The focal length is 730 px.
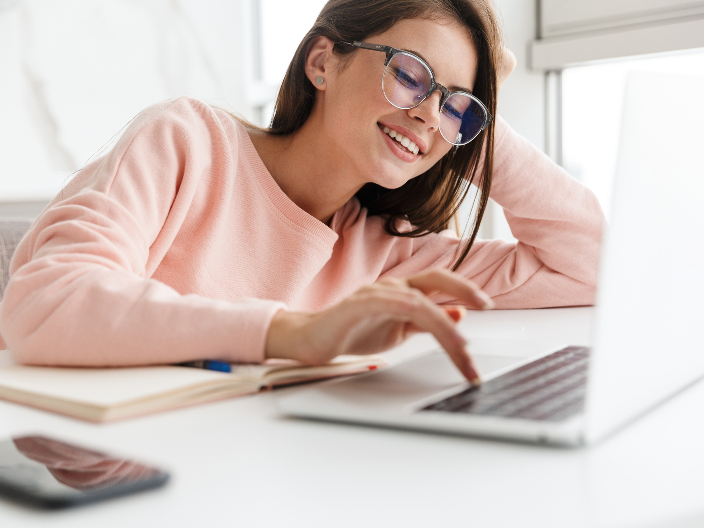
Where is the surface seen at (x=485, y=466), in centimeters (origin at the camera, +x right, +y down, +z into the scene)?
(8, 12, 43)

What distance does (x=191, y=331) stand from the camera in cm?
66

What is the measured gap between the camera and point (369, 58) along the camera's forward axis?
1.15 metres

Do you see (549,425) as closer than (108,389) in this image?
Yes

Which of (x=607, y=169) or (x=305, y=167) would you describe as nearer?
(x=305, y=167)

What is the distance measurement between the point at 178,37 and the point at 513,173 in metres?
1.81

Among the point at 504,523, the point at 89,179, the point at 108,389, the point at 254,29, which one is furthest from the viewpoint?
the point at 254,29

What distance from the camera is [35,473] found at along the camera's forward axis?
0.40 m

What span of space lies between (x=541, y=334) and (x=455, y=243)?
484 millimetres

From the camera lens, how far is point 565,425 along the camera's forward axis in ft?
1.47

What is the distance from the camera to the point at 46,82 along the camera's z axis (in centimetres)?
245

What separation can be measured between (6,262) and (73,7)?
1250mm

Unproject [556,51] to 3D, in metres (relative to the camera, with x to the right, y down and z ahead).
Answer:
(0.58, -0.60, 2.08)

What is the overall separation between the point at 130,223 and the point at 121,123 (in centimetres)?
192

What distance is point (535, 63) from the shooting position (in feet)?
7.01

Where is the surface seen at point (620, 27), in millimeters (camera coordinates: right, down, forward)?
(723, -638, 1976)

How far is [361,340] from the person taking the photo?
64cm

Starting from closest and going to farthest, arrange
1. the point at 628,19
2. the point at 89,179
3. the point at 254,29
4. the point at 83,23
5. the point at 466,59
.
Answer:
1. the point at 89,179
2. the point at 466,59
3. the point at 628,19
4. the point at 83,23
5. the point at 254,29

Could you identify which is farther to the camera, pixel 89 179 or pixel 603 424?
pixel 89 179

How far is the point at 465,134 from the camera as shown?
1203 mm

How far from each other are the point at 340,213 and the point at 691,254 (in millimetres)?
894

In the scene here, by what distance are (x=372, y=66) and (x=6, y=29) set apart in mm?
1734

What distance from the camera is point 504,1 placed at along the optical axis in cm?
207
